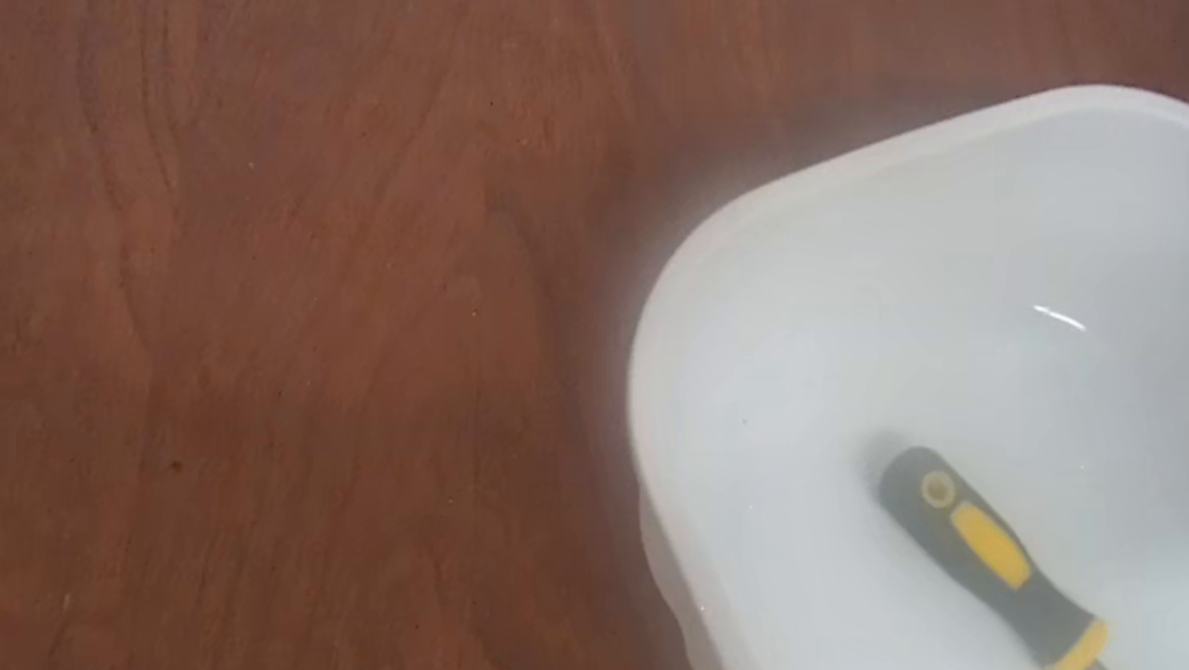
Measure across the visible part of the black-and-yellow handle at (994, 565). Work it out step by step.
Actual size ≈ 6.6 cm
Edges: (891, 462), (1092, 663)
Apparent size = √((1092 − 891)² + (663 − 462)²) = 284 px
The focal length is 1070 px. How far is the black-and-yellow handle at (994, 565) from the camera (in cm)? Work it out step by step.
Depth = focal length × actual size ÷ apparent size = 1070 × 6.6 ÷ 284 = 24.9 cm
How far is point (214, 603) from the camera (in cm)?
23.4
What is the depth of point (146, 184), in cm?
26.6
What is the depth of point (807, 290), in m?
0.266
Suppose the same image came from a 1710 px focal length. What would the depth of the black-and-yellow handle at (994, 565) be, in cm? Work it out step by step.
Depth = focal length × actual size ÷ apparent size = 1710 × 6.6 ÷ 284 = 39.7 cm
